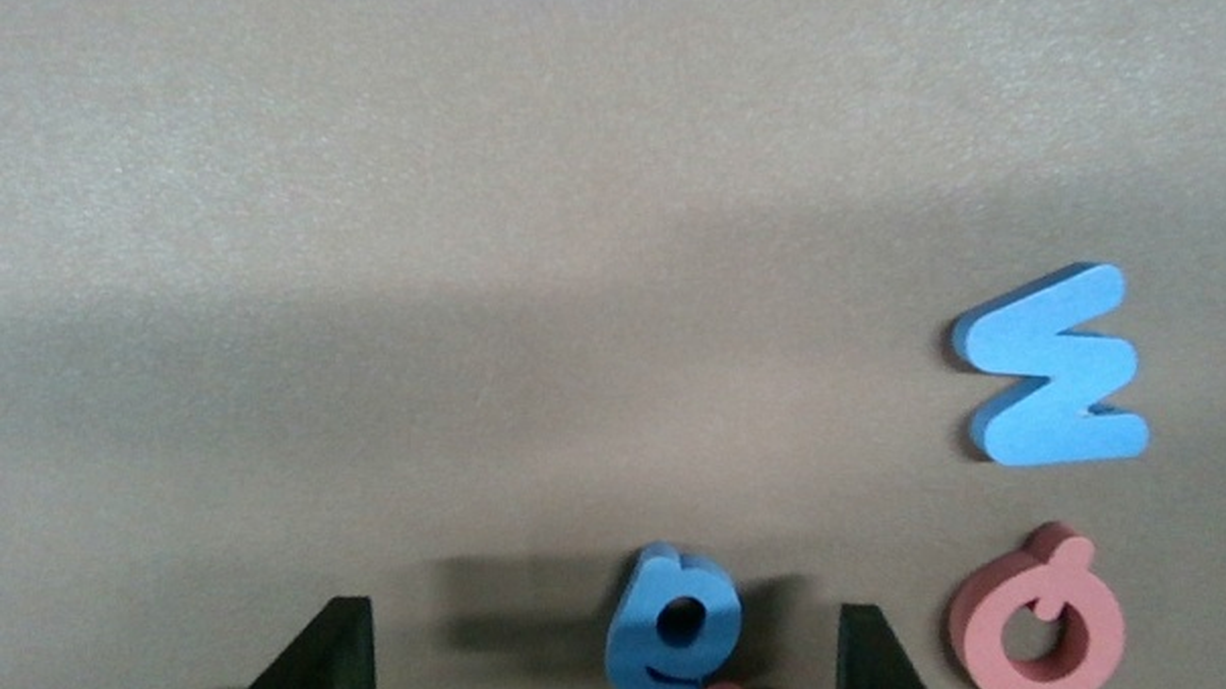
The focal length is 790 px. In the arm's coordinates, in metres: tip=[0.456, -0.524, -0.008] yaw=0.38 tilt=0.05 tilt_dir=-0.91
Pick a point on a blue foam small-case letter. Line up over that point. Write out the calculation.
Blue foam small-case letter: pixel (676, 624)
Spot straight below the gripper: (607, 641)
Offset right in the image ~ 0.014 m
Offset up in the image ~ 0.003 m
Image right, in the arm's axes = (cos(yaw), sin(yaw)) = (cos(0.38), sin(0.38)) = (0.929, 0.371)
Image up, in the arm's axes = (-sin(yaw), cos(yaw)) = (-0.371, 0.929)
Move = offset right * image right + offset up * image up = 0.014 * (0.929, 0.371) + 0.003 * (-0.371, 0.929) = (0.012, 0.008) m
Goal = tip + move = (0.456, -0.524) + (0.012, 0.008) = (0.468, -0.516) m
Distance to move = sqrt(0.012**2 + 0.008**2) = 0.014 m
Lined up already (within 0.02 m)? 0.014 < 0.02, so yes
